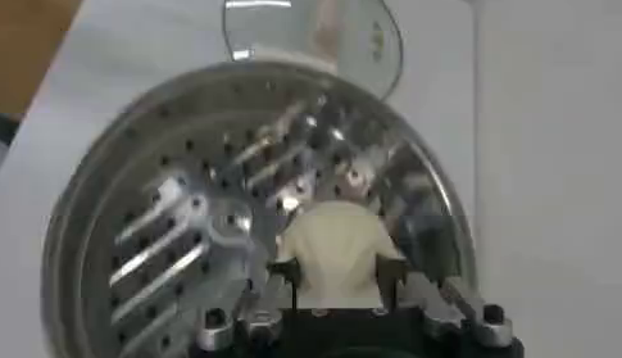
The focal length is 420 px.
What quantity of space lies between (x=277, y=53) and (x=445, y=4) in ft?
1.131

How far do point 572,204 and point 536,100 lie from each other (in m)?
0.162

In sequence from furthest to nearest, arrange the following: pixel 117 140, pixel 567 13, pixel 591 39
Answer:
pixel 567 13 → pixel 591 39 → pixel 117 140

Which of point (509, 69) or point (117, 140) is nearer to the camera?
point (117, 140)

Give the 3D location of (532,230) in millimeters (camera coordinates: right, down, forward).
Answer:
(264, 61, 492)

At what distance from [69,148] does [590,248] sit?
0.567 meters

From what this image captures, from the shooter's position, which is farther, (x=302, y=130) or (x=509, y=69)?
(x=509, y=69)

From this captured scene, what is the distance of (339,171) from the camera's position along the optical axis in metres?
0.391

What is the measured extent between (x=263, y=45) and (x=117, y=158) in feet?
1.120

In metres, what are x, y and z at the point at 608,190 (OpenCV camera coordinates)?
(0.296, 0.012, 0.407)

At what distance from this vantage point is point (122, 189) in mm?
335

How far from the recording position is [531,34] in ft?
1.913

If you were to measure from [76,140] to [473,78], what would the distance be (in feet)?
1.940

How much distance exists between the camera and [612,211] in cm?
39.7

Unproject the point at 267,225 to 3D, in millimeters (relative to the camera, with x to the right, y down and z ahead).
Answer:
(-37, 39, 358)

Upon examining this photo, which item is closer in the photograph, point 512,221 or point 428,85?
point 512,221

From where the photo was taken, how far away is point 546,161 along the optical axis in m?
0.496

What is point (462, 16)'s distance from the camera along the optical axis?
2.405ft

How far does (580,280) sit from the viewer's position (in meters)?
0.413

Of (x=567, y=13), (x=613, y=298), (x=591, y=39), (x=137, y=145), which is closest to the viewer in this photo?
(x=137, y=145)

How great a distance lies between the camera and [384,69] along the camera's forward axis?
0.634m

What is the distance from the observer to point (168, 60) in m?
0.548

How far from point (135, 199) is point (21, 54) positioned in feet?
3.944
